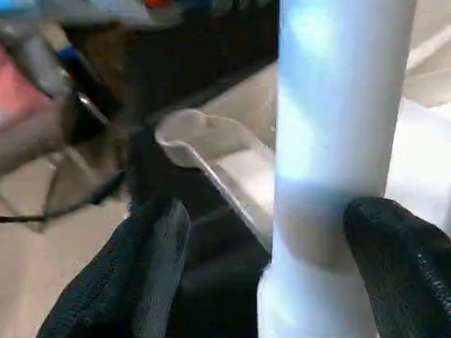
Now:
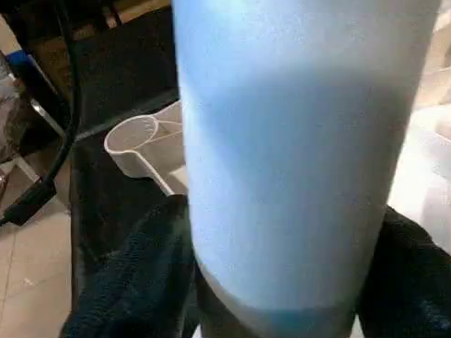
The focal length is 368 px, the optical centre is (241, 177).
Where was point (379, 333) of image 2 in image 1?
on the gripper
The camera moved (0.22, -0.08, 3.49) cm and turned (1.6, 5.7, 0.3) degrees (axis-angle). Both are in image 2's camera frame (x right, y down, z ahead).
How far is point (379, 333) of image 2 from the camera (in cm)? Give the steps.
Match in image 1: it moves with the camera, so can't triangulate
Depth ≈ 7.6 cm
